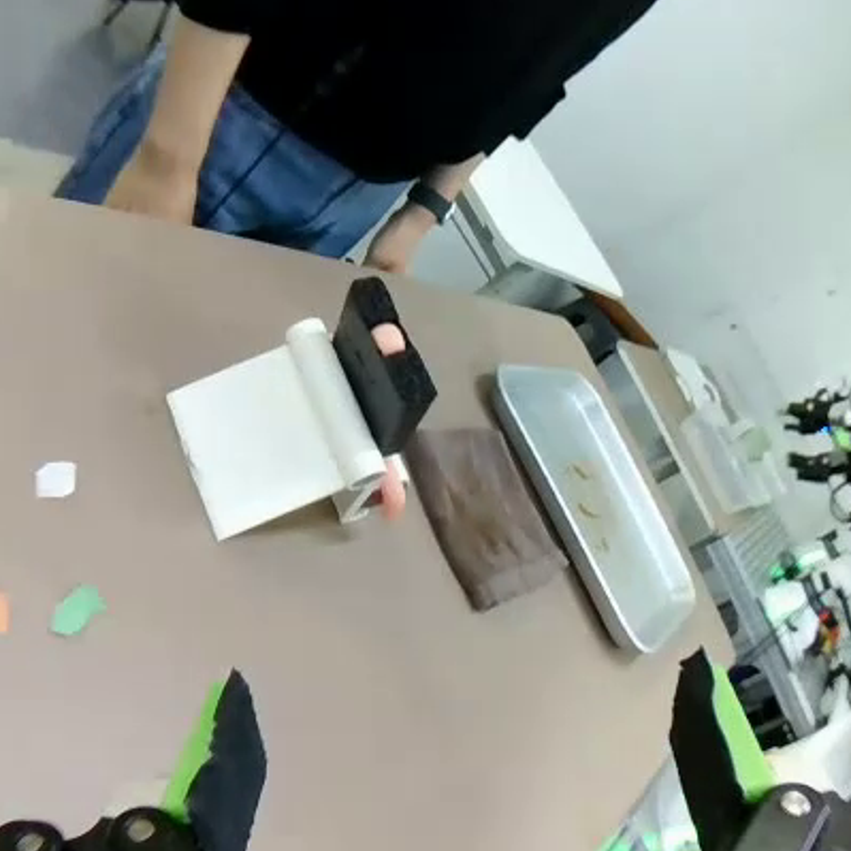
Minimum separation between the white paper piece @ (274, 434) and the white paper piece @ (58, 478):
0.083 m
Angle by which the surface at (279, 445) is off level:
56 degrees
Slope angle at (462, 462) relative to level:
4 degrees
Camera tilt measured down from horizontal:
28 degrees
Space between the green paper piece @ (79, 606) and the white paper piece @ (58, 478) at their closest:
0.051 m
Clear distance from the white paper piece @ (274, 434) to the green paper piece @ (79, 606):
0.097 m
